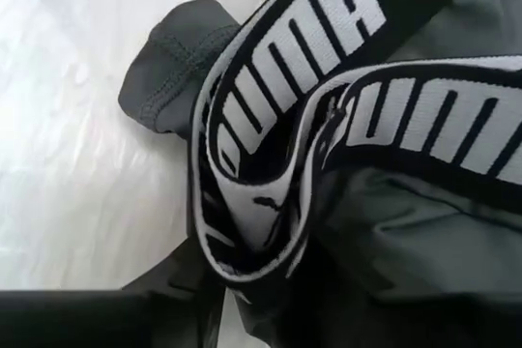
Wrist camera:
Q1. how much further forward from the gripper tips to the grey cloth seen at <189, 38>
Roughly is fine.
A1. 0.04m

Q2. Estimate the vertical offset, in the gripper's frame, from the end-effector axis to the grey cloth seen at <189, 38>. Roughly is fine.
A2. 0.06m up

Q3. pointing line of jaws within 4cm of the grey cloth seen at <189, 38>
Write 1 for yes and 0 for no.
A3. 0

